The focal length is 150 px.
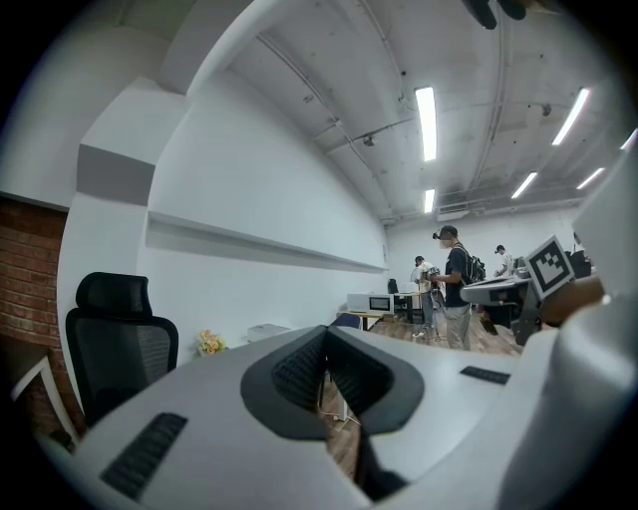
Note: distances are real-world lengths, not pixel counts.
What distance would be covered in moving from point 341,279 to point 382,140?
2290mm

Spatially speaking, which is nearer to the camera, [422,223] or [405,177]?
[405,177]

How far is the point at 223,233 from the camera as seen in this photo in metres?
0.871

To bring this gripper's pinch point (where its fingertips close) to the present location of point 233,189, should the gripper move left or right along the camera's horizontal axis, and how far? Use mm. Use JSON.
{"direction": "left", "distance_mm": 562}

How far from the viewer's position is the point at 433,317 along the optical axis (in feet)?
8.901

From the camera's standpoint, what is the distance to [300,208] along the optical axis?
4.532ft

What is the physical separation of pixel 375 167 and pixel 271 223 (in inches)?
98.76

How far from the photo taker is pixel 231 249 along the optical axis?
96.2 cm

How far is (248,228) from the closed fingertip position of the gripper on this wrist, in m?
0.968

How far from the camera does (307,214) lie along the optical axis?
1.464m

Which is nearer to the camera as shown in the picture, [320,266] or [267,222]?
[267,222]

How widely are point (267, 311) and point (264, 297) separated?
11.9 centimetres

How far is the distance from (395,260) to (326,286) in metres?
3.667

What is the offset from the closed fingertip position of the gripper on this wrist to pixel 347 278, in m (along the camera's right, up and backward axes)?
(0.428, -0.308, -2.234)

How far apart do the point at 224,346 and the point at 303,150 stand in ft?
6.462

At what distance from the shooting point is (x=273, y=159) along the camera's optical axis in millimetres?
1155

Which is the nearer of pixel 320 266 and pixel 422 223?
pixel 320 266

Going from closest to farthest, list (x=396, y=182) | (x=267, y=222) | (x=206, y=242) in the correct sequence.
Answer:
1. (x=206, y=242)
2. (x=267, y=222)
3. (x=396, y=182)

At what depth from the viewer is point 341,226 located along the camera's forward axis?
2.069 m

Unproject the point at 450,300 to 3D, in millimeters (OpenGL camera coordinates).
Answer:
(1357, -467, -1249)

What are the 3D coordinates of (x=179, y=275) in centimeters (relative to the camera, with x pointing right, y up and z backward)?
(-79.6, -11.3, -67.2)

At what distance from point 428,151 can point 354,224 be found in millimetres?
1611

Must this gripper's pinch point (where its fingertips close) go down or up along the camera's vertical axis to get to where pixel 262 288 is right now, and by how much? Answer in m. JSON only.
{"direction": "down", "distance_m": 0.206}

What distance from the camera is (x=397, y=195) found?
344.0 centimetres

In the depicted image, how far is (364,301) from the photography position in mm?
1831

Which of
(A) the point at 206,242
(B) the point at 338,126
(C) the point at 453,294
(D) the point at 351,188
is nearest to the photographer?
(A) the point at 206,242

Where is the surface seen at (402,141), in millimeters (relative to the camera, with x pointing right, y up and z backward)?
(1339, 1856, -1925)
